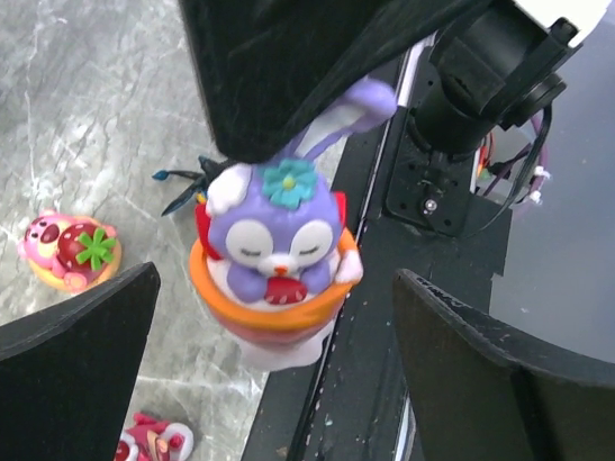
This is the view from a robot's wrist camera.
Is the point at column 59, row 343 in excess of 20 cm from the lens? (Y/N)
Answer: N
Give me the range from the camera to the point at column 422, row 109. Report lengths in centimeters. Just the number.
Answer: 38.3
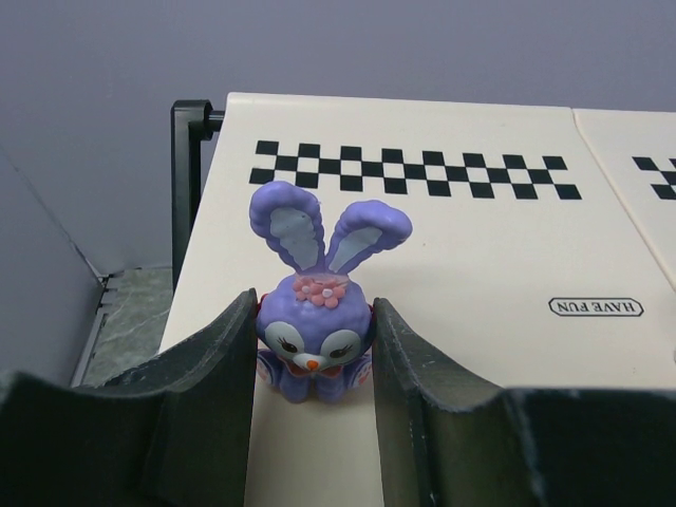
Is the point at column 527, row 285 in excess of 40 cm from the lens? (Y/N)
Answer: N
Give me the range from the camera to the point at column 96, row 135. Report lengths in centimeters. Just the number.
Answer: 48.6
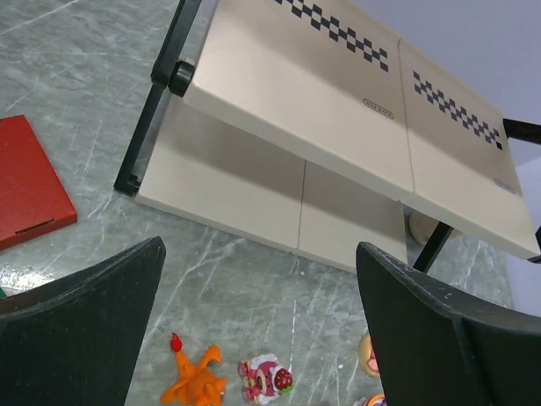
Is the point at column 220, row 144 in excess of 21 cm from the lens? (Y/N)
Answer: Y
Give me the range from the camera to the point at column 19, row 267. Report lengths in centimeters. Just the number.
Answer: 34.7
